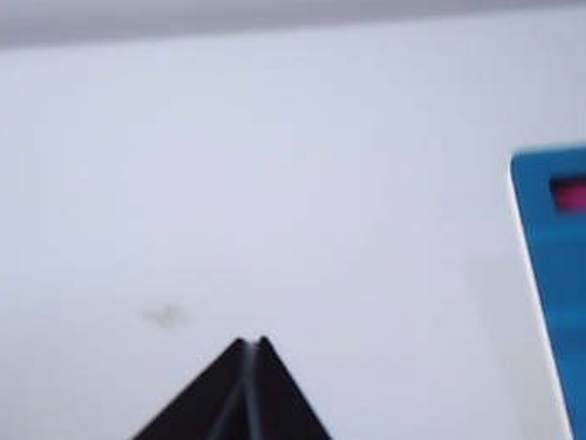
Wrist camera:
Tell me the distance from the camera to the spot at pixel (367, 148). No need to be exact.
42 cm
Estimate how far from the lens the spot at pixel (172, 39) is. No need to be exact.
56 cm
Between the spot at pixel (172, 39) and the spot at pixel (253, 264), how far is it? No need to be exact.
26 cm
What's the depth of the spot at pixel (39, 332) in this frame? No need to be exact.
33 cm
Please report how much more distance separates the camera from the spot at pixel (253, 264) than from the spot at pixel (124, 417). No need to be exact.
7 cm
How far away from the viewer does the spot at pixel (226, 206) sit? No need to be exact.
39 cm
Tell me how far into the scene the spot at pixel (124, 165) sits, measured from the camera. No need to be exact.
43 cm
